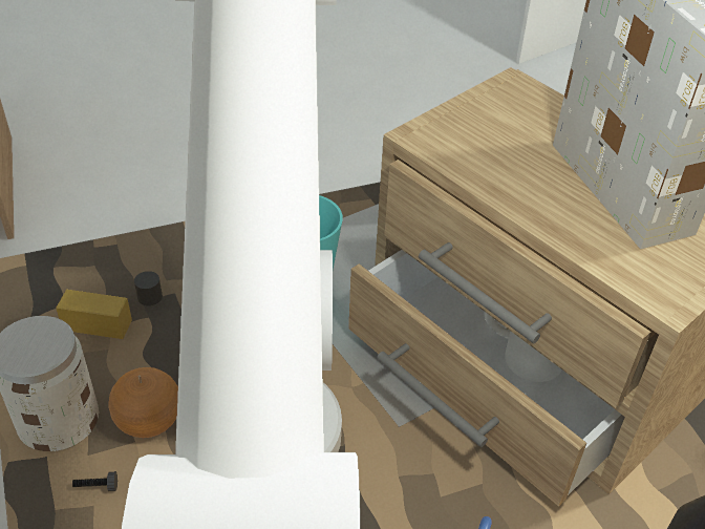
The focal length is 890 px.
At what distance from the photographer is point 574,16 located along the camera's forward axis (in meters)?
2.697

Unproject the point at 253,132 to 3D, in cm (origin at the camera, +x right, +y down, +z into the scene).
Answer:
(-6.1, -8.1, 55.0)

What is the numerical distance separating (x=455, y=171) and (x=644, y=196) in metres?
0.187

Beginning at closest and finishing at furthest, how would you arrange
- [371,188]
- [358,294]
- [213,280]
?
1. [213,280]
2. [358,294]
3. [371,188]

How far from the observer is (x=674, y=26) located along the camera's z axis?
0.690 m

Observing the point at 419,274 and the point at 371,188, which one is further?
the point at 371,188

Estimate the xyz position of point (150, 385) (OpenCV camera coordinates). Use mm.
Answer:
(-205, 123, 913)

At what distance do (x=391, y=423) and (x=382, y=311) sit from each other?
123mm

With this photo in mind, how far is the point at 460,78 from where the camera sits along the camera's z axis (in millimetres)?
2620

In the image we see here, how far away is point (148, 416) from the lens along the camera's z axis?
90.4 cm

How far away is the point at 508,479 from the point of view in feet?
3.020

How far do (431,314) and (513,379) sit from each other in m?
0.129

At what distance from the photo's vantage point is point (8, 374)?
0.846m

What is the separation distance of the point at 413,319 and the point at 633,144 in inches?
11.21

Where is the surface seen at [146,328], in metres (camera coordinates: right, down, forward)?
(-0.241, 0.074, 1.054)

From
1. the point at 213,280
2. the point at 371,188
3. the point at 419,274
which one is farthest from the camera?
the point at 371,188

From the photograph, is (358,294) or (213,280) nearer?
(213,280)

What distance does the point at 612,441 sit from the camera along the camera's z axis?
898mm

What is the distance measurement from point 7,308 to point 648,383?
0.732m

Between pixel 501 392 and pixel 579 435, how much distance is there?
13.7cm

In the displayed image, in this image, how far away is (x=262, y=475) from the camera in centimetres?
47.4

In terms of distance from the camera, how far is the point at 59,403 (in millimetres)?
880
